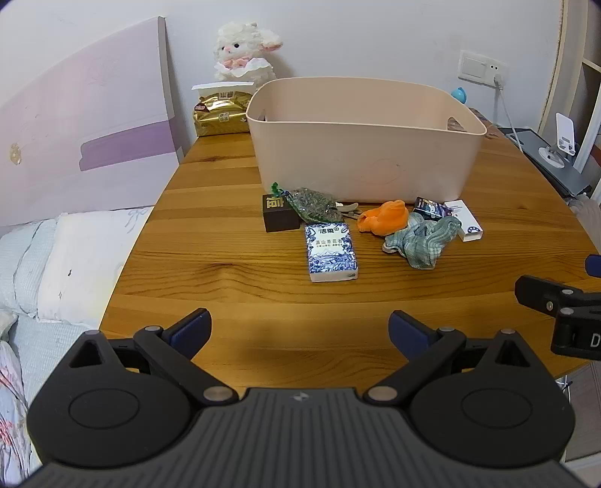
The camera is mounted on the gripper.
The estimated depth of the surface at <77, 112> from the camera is 56 centimetres.
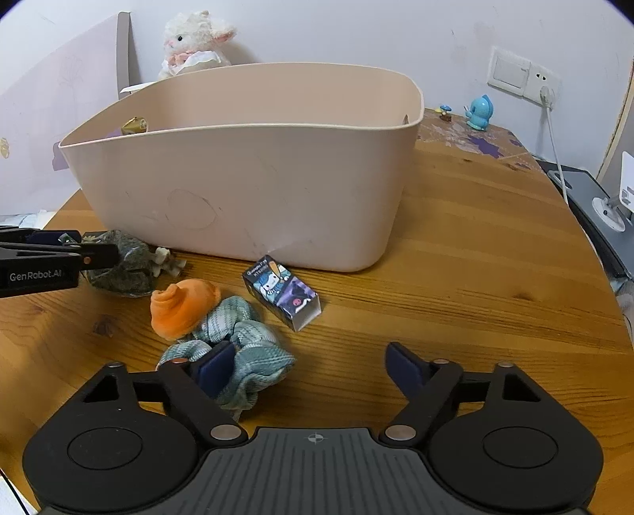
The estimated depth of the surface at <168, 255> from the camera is 23 centimetres.
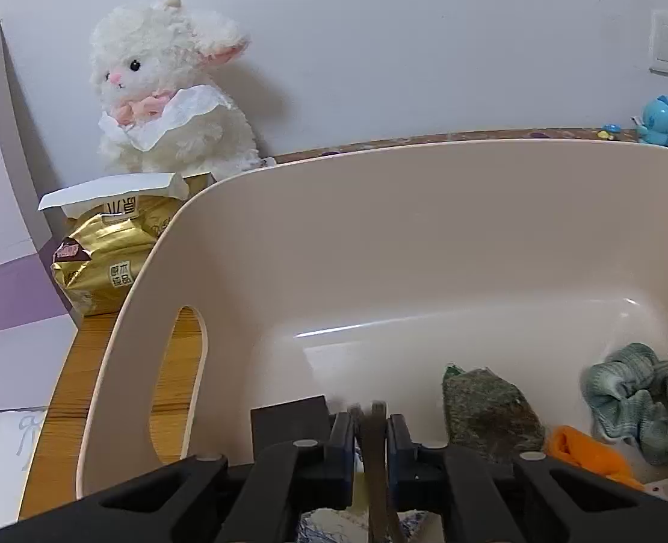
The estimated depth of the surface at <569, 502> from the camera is 6 centimetres.
